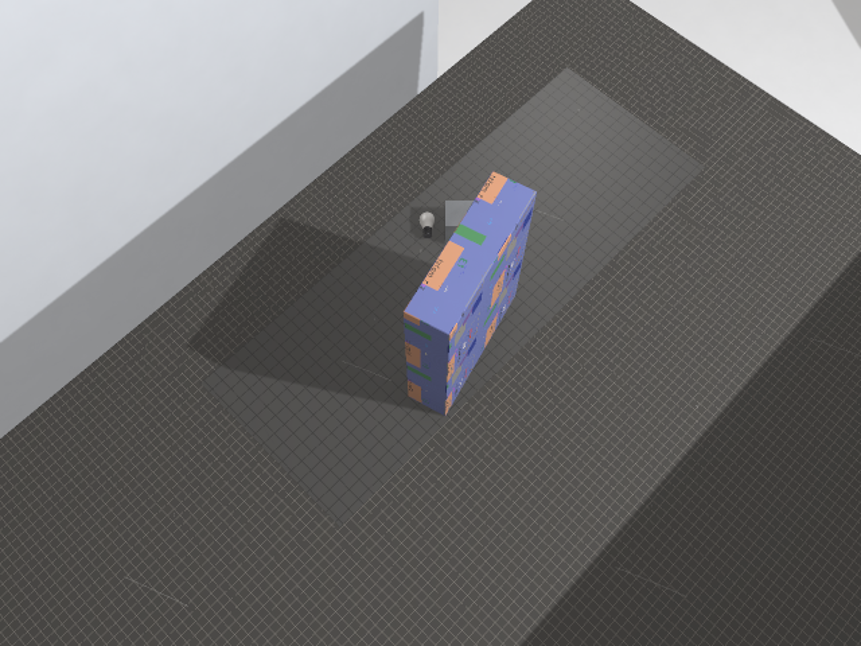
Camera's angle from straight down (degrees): 24
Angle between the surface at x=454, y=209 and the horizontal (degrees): 0
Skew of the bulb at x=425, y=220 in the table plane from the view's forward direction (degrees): 3
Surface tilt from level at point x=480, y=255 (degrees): 0
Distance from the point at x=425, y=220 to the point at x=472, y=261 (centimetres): 29
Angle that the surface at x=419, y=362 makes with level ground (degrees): 90
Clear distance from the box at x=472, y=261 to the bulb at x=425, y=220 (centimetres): 8
